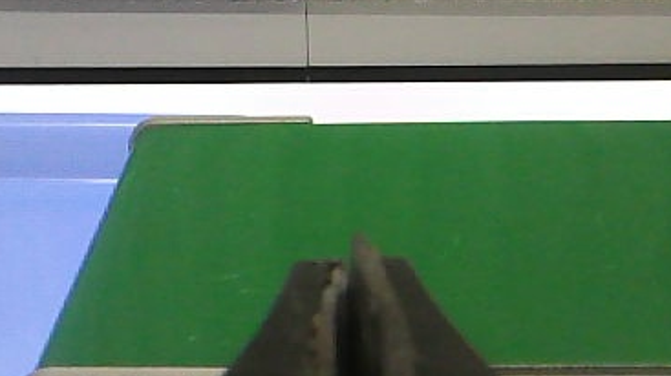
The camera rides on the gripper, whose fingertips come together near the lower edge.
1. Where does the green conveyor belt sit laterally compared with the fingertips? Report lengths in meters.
right: 0.081
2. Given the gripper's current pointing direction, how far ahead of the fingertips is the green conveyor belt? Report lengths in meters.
0.176
